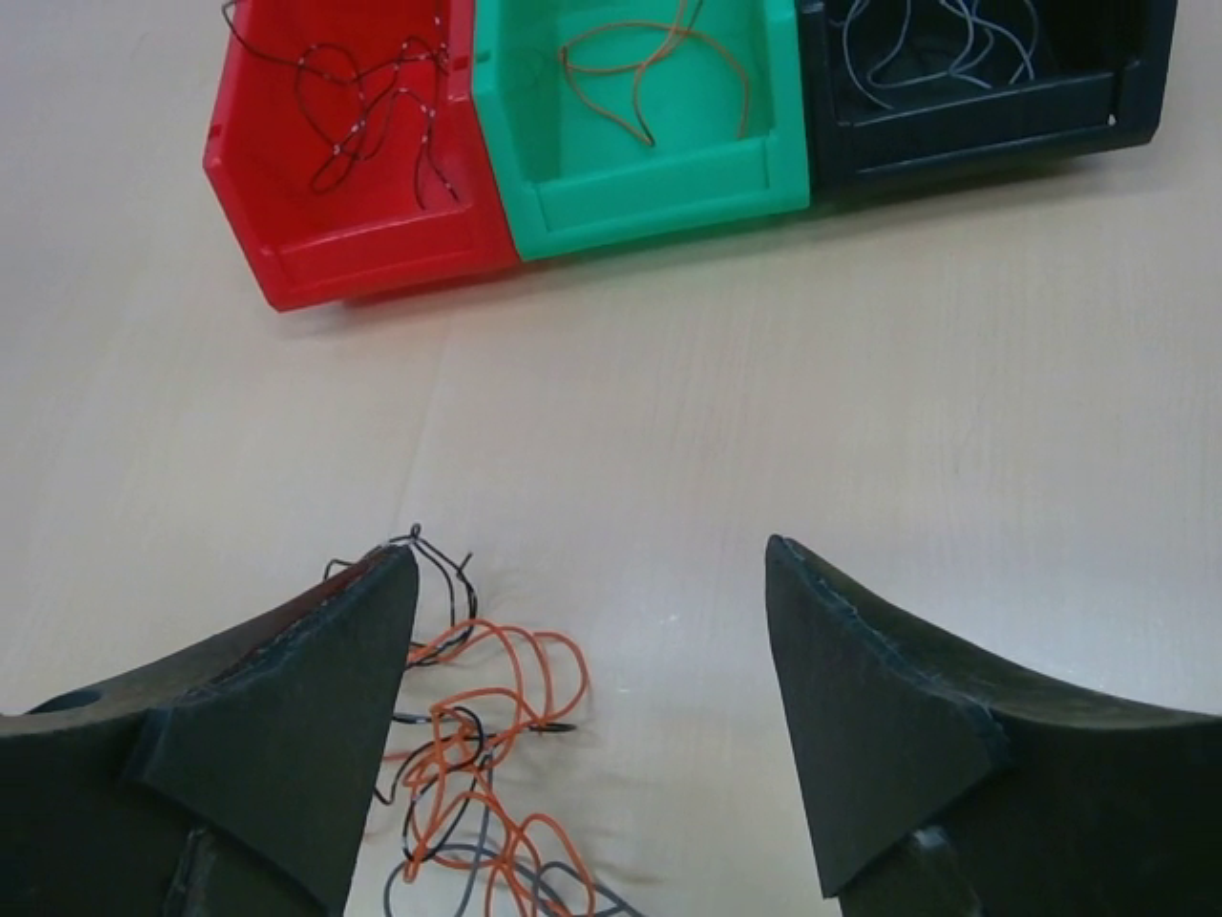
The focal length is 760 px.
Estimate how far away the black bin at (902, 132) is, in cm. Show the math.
Real size ≈ 12.2 cm
Opposite edges: (804, 98), (1161, 98)
Apparent size = 1161 − 804 = 357 px
Depth = focal length × real size / apparent size = 760 × 12.2 / 357 = 26.0 cm
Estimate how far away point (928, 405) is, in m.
0.28
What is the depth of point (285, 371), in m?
0.36
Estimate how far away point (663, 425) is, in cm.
30.3
